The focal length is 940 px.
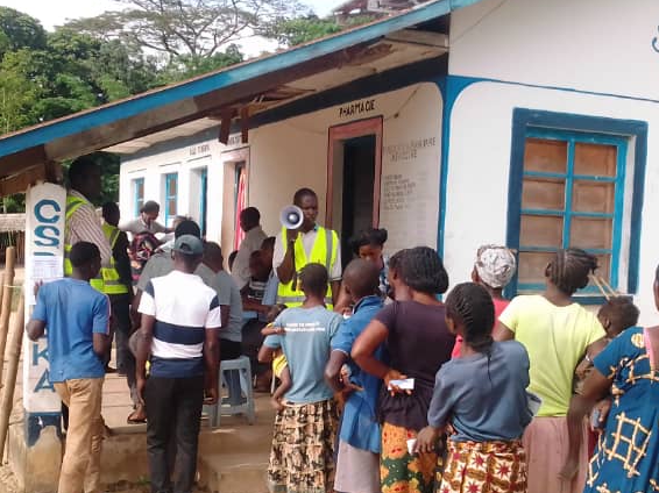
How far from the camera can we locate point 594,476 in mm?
3278

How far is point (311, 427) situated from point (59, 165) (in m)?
2.51

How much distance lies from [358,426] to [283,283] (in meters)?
2.41

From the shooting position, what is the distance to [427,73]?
7372mm

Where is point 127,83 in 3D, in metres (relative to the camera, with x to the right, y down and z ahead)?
(-7.16, -5.76, 34.00)

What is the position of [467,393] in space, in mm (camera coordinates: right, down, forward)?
(525, 560, 3516)

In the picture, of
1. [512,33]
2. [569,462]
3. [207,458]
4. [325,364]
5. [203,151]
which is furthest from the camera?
[203,151]

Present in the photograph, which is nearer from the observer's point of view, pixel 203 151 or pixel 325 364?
pixel 325 364

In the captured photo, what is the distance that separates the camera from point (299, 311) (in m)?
5.06

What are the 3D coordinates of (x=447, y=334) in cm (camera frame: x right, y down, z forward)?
(53, 39, 412)

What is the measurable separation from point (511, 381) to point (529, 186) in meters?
4.28

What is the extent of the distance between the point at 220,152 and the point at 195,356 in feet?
21.0

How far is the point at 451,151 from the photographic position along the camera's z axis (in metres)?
7.17

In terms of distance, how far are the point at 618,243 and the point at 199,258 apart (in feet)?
13.1

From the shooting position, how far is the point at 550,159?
25.2 ft

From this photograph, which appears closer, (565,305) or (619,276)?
(565,305)

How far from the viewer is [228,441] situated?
635cm

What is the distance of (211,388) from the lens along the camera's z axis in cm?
650

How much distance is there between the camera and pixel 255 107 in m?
9.38

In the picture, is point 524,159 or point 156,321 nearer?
point 156,321

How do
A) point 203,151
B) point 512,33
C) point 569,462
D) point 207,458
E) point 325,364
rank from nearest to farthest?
point 569,462
point 325,364
point 207,458
point 512,33
point 203,151

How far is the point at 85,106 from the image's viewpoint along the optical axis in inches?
1164

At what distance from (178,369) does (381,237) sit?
1535 millimetres
